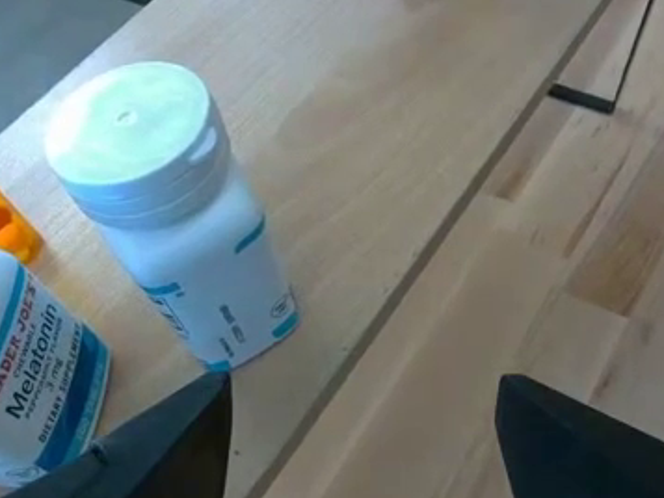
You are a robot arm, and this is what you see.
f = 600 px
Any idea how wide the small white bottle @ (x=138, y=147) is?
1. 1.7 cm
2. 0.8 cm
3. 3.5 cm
3
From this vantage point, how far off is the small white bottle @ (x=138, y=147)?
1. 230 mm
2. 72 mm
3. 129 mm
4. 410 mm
3
